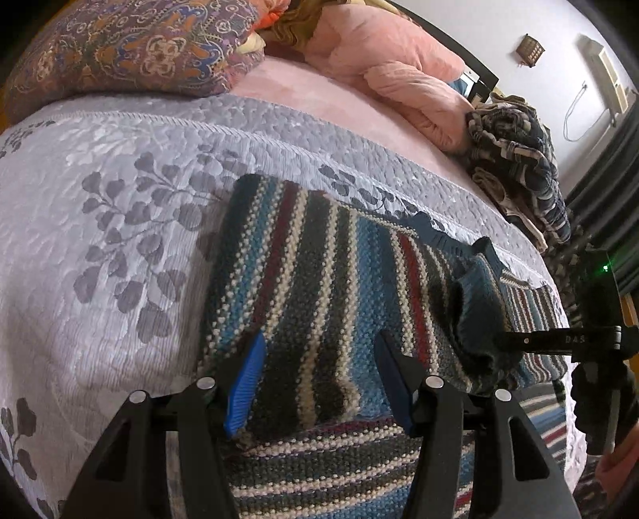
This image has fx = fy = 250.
I'm trying to figure out if the spot at pixel (516, 297) or the striped knitted sweater located at (336, 280) is closer to the camera. Which? Answer in a sentence. The striped knitted sweater located at (336, 280) is closer to the camera.
depth from camera for the crumpled pink blanket located at (391, 68)
(in millimetres) Answer in a sentence. It's roughly 522 mm from the lens.
How far is the spot at pixel (143, 427) from me, looking through this camera in millimetres? Answer in a sentence. It's 47 mm away.
When you look at this photo, can you tell me which of the two, the spot at pixel (321, 263) or the spot at pixel (230, 367), is positioned farther away from the camera that took it? Answer in a sentence. The spot at pixel (321, 263) is more distant.
how far away is the spot at pixel (275, 99) from the camera in this shot
(in millimetres) Tell me briefly. About 352 mm.
Is the spot at pixel (376, 352) at less than 60 mm from the camera? Answer yes or no. no
